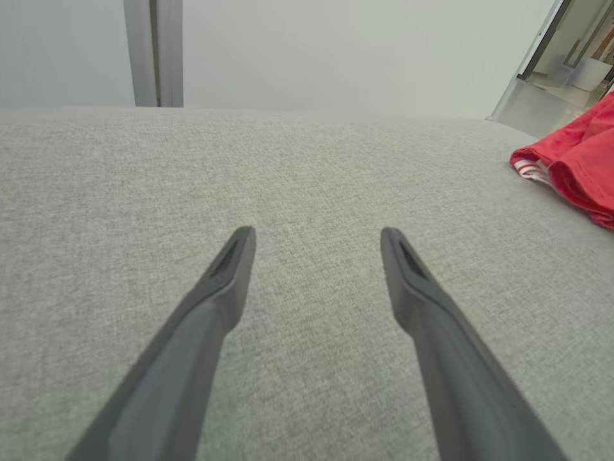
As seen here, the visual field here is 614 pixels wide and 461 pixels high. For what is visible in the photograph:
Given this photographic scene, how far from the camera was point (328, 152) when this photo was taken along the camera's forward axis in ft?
0.797

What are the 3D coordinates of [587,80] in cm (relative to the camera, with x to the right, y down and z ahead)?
(319.6, -170.1, 333.6)

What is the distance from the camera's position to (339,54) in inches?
24.17

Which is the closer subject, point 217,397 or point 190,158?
point 217,397

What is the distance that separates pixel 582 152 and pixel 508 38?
75.7 centimetres

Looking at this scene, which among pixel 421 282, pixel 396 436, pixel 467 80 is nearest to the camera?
pixel 421 282

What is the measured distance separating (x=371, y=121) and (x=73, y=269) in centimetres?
30.5

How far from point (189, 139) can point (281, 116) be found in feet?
0.359

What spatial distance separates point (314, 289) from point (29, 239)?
121 millimetres

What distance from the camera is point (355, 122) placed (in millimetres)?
322

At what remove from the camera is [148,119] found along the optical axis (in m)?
0.230

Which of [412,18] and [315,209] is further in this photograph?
[412,18]

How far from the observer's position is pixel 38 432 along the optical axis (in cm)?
8.3

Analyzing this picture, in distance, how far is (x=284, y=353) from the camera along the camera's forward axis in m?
0.115

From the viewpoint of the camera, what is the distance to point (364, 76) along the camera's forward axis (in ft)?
2.217

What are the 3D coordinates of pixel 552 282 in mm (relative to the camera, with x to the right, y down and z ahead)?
(148, 31, 184)

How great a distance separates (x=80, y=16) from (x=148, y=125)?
337 millimetres

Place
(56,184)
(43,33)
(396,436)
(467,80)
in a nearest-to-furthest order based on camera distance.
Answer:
(396,436) → (56,184) → (43,33) → (467,80)

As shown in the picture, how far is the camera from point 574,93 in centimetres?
333.3

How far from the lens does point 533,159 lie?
1.017 ft

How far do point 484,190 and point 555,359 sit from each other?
0.147m

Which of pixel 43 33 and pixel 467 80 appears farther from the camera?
pixel 467 80

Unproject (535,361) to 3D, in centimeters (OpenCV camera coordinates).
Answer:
(10.3, 5.9, 13.9)
